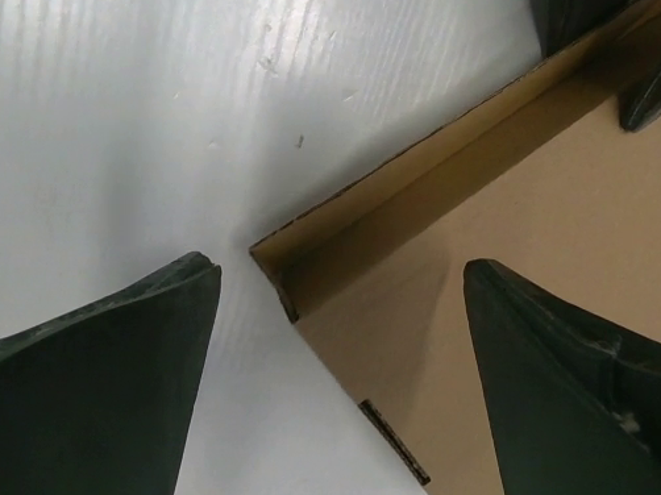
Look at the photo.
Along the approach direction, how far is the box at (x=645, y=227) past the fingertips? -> Approx. 0.031 m.
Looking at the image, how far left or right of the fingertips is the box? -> Right 0.110 m.
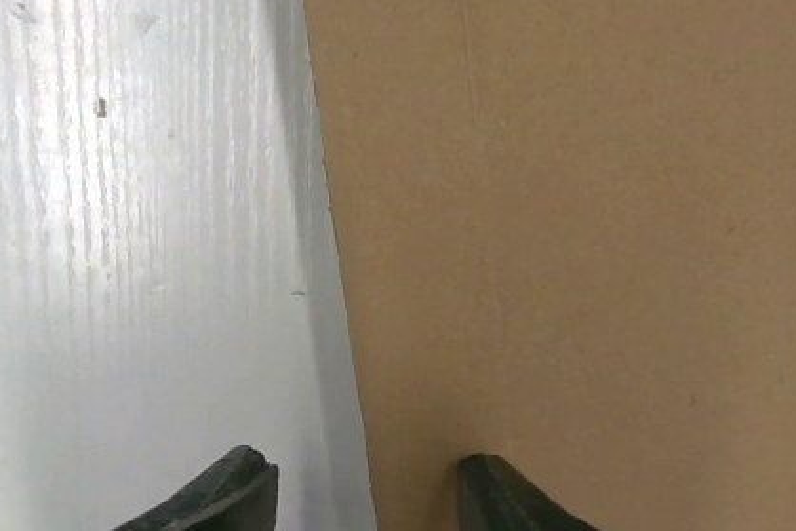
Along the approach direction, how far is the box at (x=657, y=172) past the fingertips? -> Approx. 0.049 m.
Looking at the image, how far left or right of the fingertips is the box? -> Right 0.060 m.
